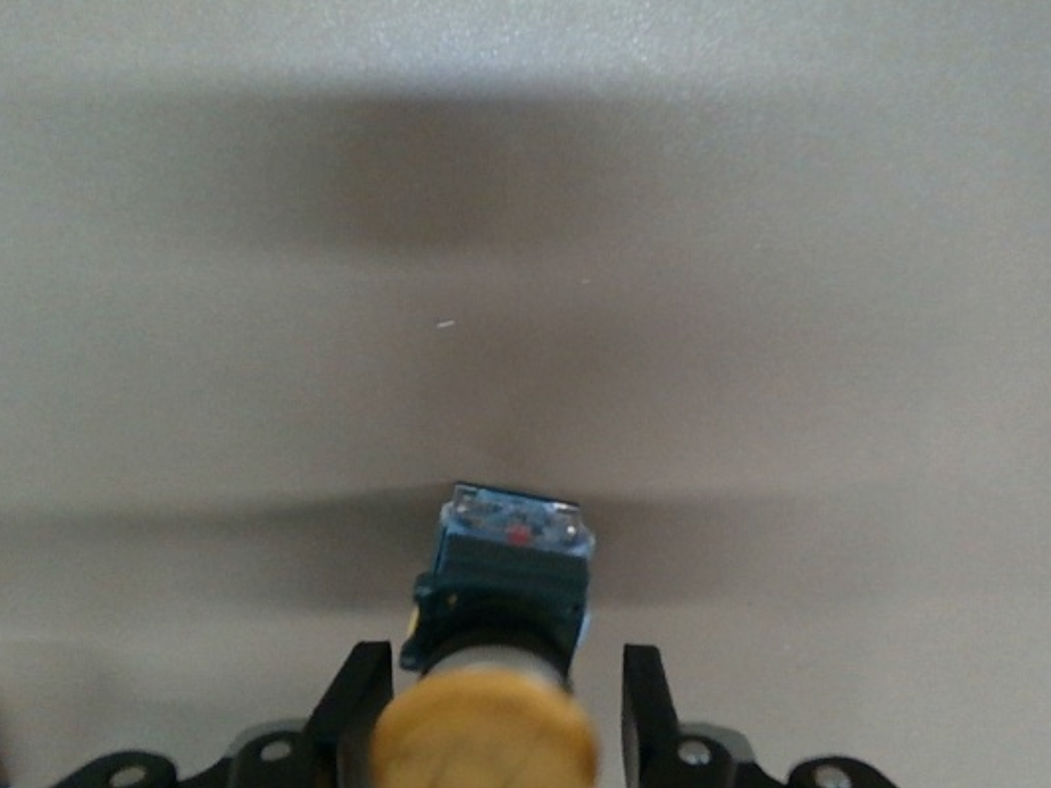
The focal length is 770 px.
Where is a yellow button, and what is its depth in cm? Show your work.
Pixel: (487, 745)
Endpoints: (369, 764), (596, 764)
Apparent size = 596 - 369 = 227 px
True size ≈ 3.7 cm
Distance = focal length * true size / apparent size = 770 * 3.7 / 227 = 12.6 cm
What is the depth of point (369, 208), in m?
0.161
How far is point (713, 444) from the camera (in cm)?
18.9
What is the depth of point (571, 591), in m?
0.158
